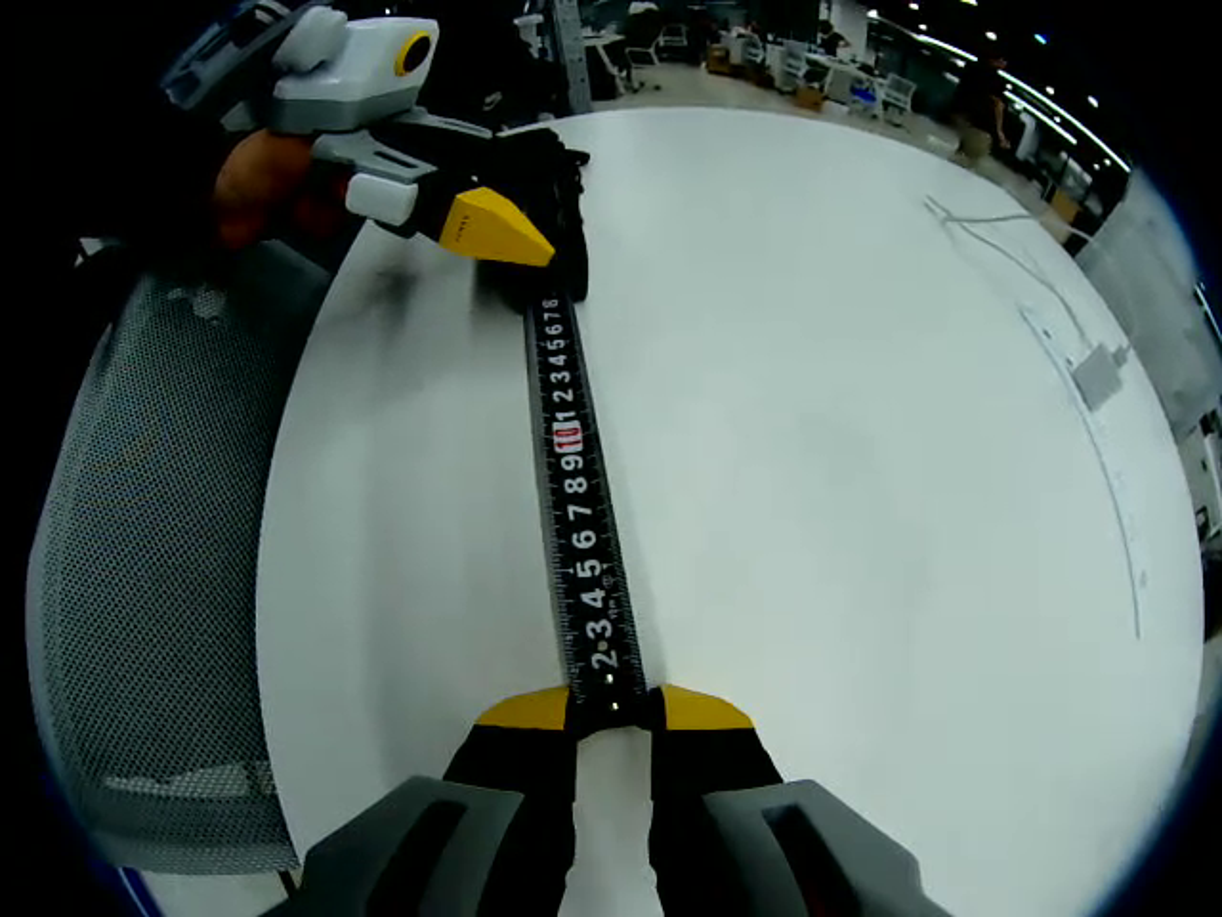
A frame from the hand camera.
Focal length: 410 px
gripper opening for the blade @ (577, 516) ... 2.1 cm
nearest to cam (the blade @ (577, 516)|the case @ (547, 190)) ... the blade
